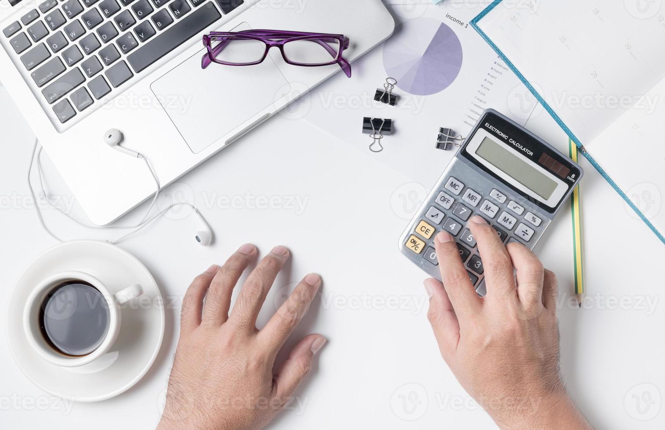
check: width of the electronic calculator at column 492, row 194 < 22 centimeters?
yep
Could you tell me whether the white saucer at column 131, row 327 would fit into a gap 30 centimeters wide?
yep
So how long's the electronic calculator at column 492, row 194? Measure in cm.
16.3 centimeters
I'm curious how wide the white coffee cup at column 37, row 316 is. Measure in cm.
7.7 centimeters
